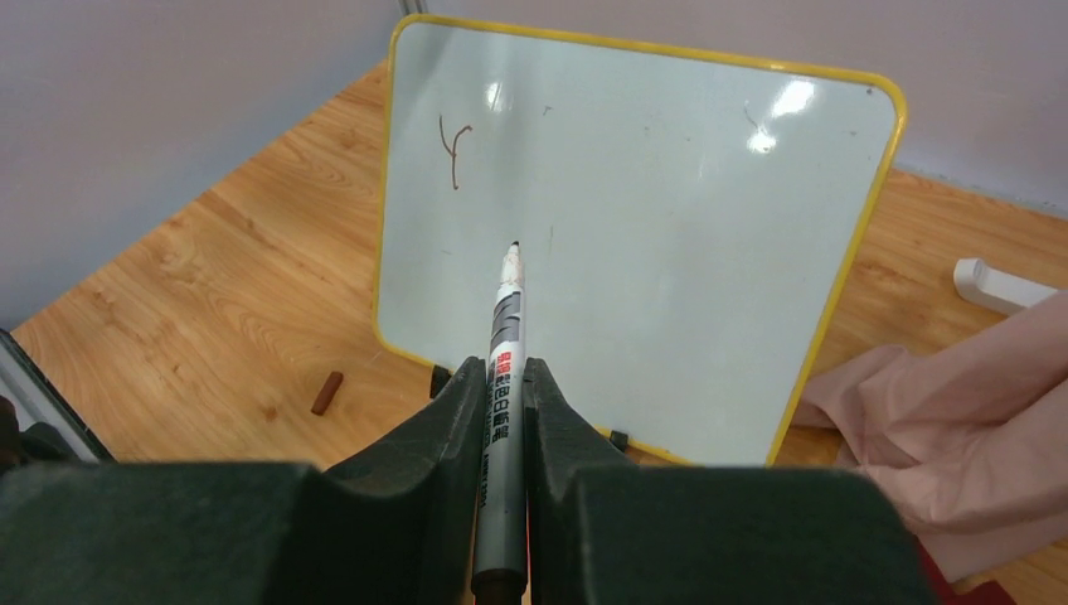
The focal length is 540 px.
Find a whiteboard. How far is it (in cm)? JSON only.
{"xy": [673, 167], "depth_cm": 34.9}
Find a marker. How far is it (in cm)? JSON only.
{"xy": [499, 580], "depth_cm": 8.8}
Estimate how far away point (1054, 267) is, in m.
0.488
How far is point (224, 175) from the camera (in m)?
0.763
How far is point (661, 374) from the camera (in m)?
0.393
